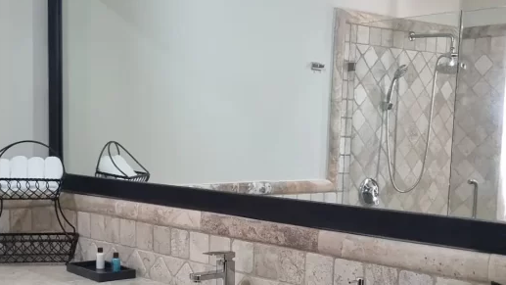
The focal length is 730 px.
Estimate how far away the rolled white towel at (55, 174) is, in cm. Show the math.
Edges: (54, 156), (54, 192)
Physical size ≈ 13.9 cm
Apparent size = 192 − 156 = 36 px
Distance from the camera = focal length × physical size / apparent size = 730 × 13.9 / 36 = 281.9 cm
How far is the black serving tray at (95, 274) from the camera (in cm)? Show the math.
Edges: (66, 268), (136, 275)
Physical size ≈ 24.3 cm
Apparent size = √((136 − 66)² + (275 − 268)²) = 70 px
Distance from the camera = focal length × physical size / apparent size = 730 × 24.3 / 70 = 253.4 cm
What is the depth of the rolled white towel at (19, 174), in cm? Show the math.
Edges: (23, 155), (22, 191)
Physical size ≈ 13.3 cm
Apparent size = √((23 − 22)² + (191 − 155)²) = 36 px
Distance from the camera = focal length × physical size / apparent size = 730 × 13.3 / 36 = 269.7 cm
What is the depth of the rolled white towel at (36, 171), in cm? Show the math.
Edges: (35, 156), (35, 190)
Physical size ≈ 12.8 cm
Apparent size = 190 − 156 = 34 px
Distance from the camera = focal length × physical size / apparent size = 730 × 12.8 / 34 = 274.8 cm
